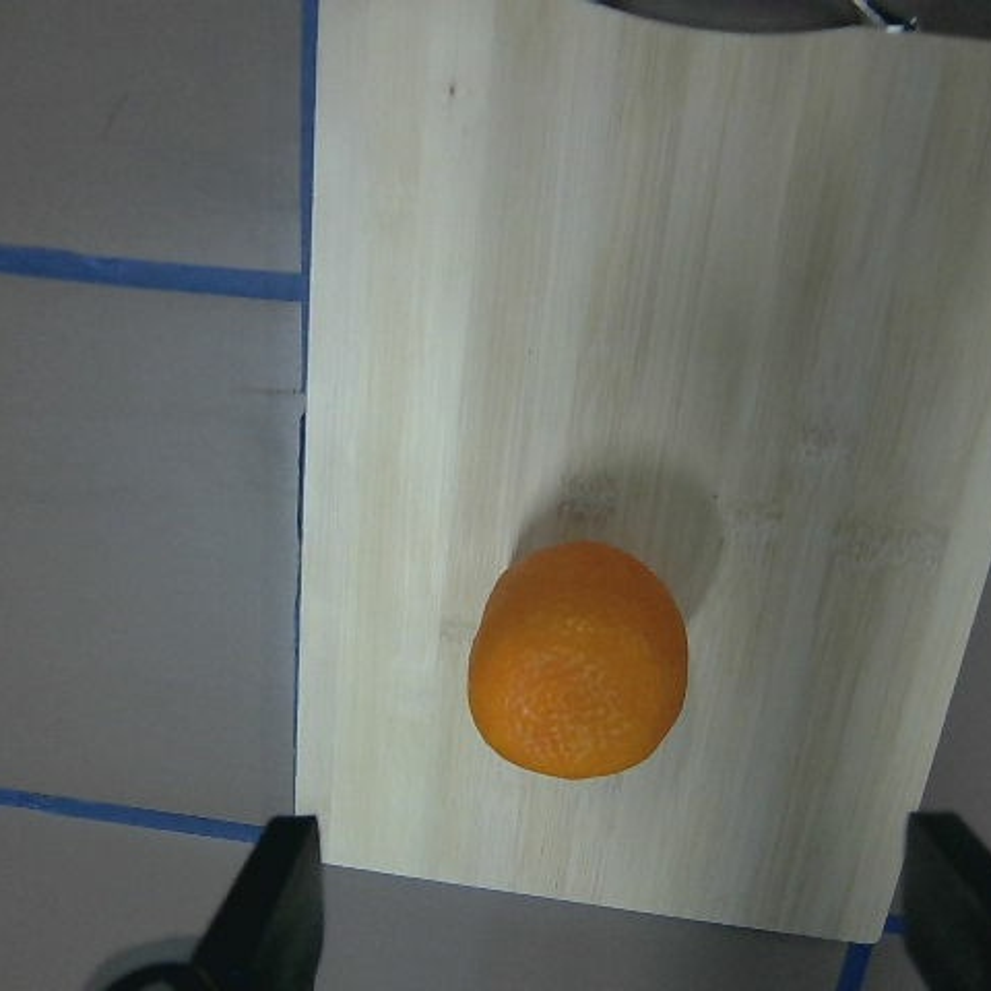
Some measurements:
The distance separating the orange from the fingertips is 10.2 cm.
